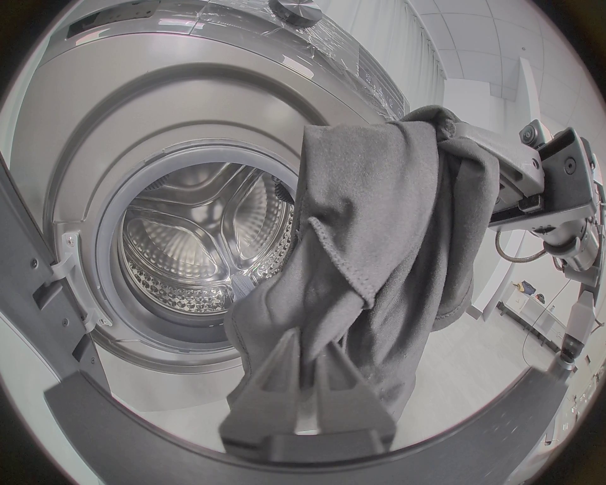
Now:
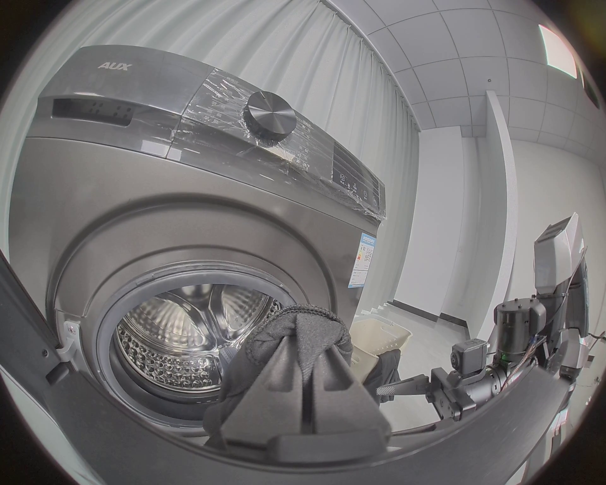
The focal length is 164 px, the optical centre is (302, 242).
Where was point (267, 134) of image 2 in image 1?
[293, 19]
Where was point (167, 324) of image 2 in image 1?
[179, 256]
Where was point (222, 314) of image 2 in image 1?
[234, 241]
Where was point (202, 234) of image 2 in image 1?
[220, 108]
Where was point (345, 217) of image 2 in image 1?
[370, 119]
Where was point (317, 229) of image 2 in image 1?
[342, 122]
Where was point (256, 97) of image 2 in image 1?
out of view
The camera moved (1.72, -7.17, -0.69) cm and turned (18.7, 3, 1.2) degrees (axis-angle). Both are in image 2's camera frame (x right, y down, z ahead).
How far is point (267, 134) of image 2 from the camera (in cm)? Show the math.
In image 1: (293, 19)
Lens distortion: too large to triangulate
Estimated depth ≈ 14.6 cm
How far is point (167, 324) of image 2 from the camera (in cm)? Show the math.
In image 1: (179, 256)
Lens distortion: too large to triangulate
Estimated depth ≈ 36.0 cm
